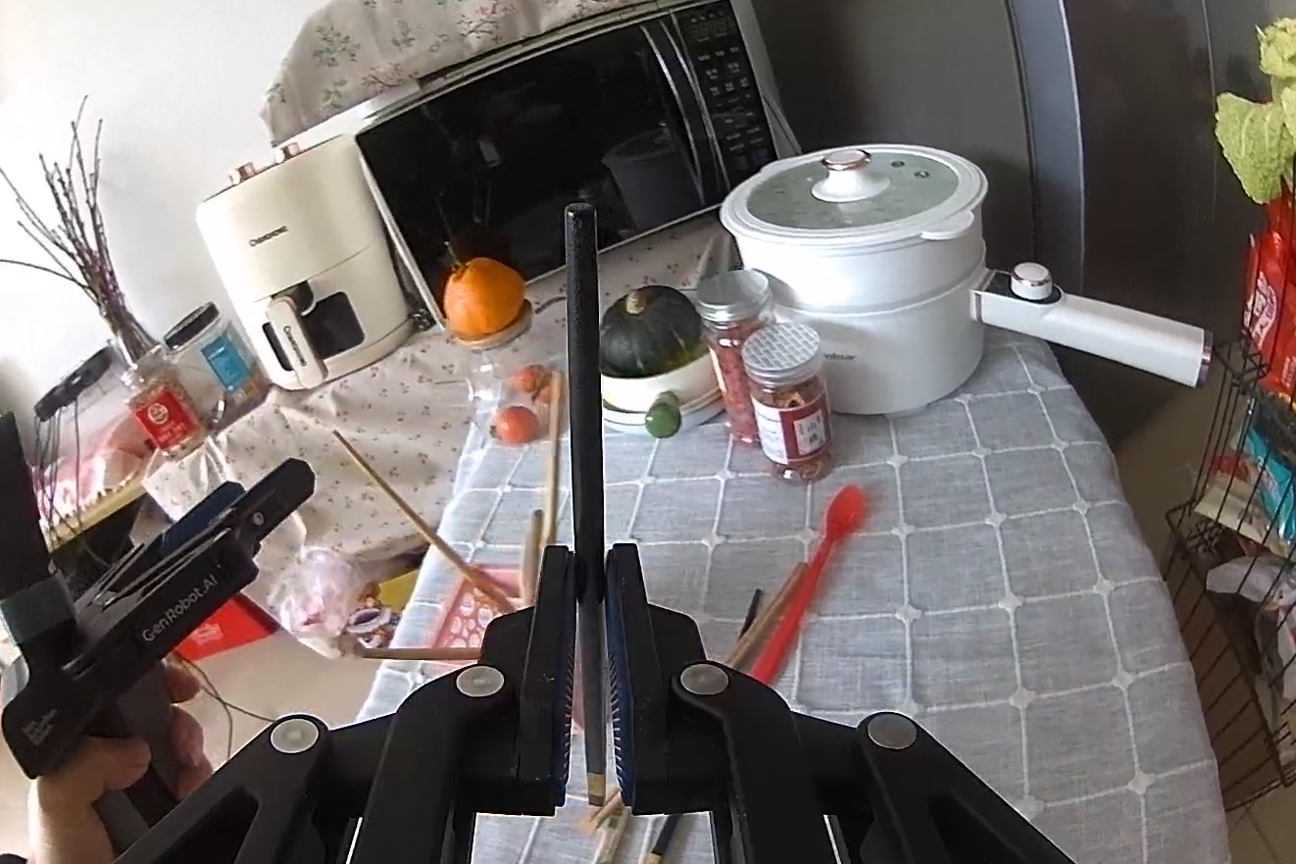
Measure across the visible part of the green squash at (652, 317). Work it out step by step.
Actual size ≈ 8.8 cm
Edge pixels: (652, 285), (652, 376)
Size in the image = 376 − 285 = 91 px
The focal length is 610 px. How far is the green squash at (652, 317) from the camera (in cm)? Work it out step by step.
Distance from the camera = focal length × actual size / size in the image = 610 × 8.8 / 91 = 59.0 cm
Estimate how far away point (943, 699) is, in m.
0.281
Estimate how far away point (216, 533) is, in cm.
17.7
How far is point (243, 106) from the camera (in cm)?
74.3
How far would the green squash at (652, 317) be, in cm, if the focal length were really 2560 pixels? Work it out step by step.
Distance from the camera = focal length × actual size / size in the image = 2560 × 8.8 / 91 = 247.6 cm
